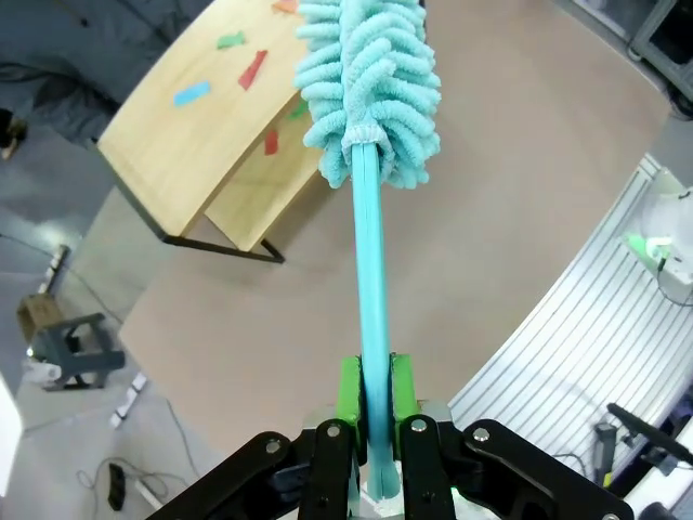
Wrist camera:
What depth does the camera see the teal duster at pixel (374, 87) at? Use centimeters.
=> Roughly 12.7 centimeters
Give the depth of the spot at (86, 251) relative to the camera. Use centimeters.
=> Roughly 191.4 centimeters
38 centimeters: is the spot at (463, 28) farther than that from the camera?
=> Yep
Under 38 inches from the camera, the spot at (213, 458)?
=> Nope
